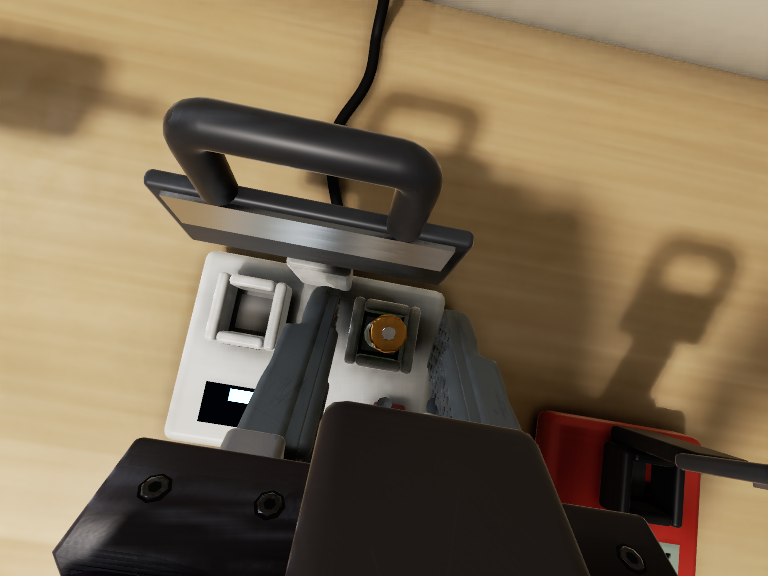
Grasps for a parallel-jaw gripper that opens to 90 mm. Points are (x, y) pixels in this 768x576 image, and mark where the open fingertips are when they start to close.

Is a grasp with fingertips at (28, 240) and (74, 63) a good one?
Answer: No

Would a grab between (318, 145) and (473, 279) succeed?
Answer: No

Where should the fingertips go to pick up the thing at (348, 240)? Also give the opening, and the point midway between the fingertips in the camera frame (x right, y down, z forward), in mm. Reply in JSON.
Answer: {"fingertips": [[320, 93], [323, 304]], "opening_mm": 59, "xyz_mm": [-17, -25, 103]}

